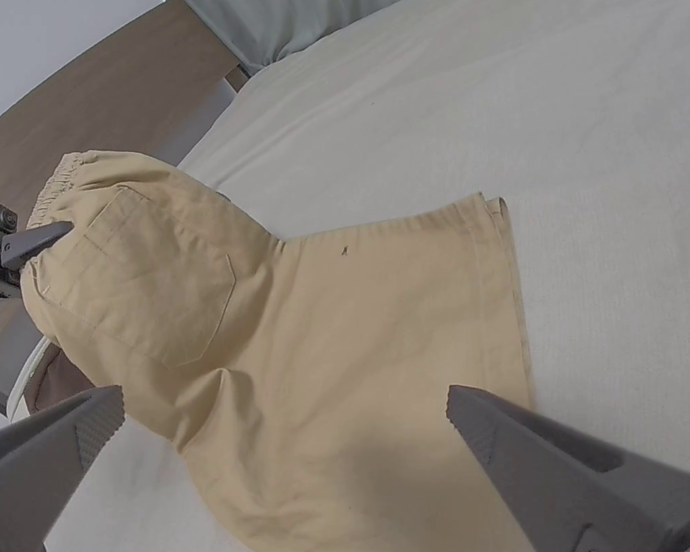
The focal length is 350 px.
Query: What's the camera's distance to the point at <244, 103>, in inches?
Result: 38.9
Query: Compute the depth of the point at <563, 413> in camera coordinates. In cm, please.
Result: 17.2
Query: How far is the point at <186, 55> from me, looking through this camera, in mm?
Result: 1030
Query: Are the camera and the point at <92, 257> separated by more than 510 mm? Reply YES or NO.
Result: NO
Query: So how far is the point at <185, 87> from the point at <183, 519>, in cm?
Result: 125.2
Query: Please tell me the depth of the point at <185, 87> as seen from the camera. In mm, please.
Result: 1035
